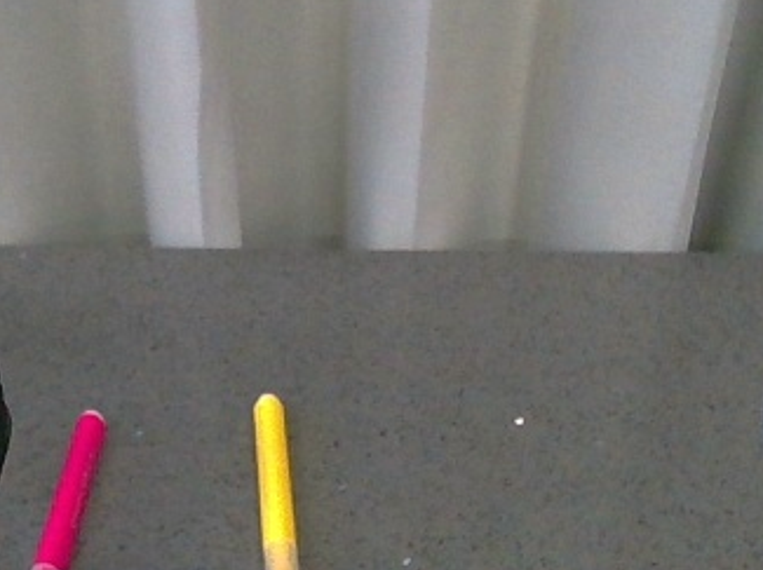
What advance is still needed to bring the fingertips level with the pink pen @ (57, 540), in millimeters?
205 mm

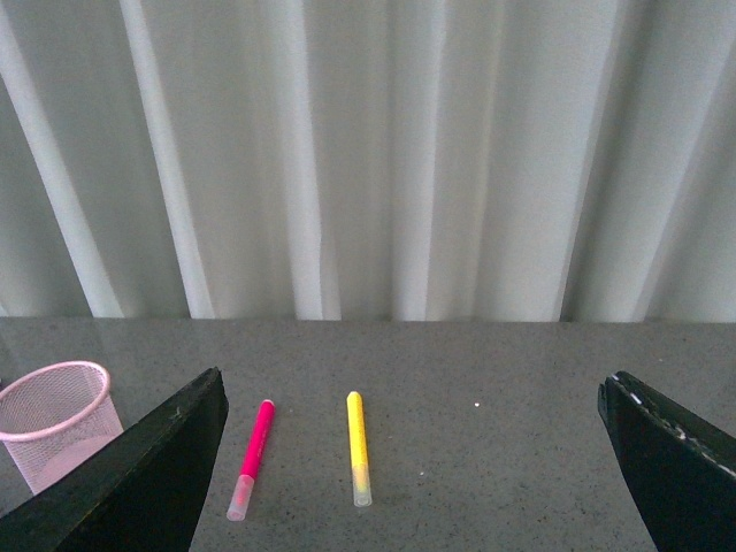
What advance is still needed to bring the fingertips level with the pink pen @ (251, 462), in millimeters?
206 mm

